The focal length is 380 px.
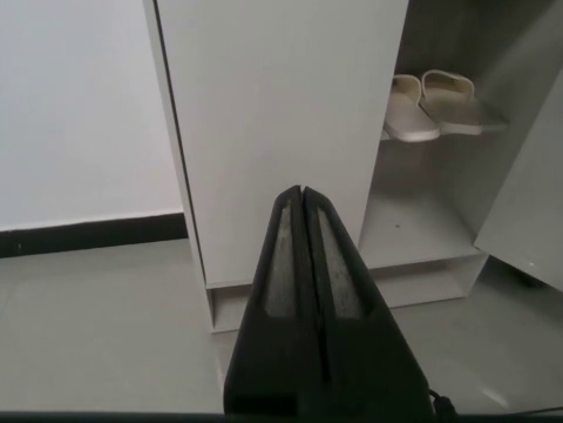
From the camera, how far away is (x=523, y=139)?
0.509m

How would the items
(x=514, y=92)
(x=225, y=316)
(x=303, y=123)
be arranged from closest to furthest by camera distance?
(x=303, y=123) → (x=514, y=92) → (x=225, y=316)

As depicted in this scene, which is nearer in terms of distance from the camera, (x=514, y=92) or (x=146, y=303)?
(x=514, y=92)

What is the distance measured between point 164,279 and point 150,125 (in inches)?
11.09

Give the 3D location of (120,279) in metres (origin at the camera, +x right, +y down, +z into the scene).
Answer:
(-0.302, 0.126, 0.710)

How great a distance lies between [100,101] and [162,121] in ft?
0.319

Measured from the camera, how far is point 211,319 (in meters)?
0.590

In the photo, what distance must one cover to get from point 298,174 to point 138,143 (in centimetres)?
34.3

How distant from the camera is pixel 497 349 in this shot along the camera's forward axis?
25.18 inches

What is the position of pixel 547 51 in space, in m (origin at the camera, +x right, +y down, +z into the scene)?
(0.315, -0.190, 0.464)

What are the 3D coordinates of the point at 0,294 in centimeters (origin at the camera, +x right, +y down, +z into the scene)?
(-51.4, 15.1, 68.2)

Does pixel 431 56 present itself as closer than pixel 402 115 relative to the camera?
No

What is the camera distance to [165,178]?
703 mm

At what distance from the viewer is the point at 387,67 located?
0.381m

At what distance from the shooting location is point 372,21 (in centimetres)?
34.9

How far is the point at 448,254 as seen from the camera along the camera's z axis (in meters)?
0.618

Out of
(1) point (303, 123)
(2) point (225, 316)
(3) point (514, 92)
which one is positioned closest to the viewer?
(1) point (303, 123)

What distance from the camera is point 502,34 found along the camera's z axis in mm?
538

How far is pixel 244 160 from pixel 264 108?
0.061 metres

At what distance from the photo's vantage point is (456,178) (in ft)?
2.212

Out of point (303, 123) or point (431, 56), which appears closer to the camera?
point (303, 123)

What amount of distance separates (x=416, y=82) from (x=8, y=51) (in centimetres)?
57.4
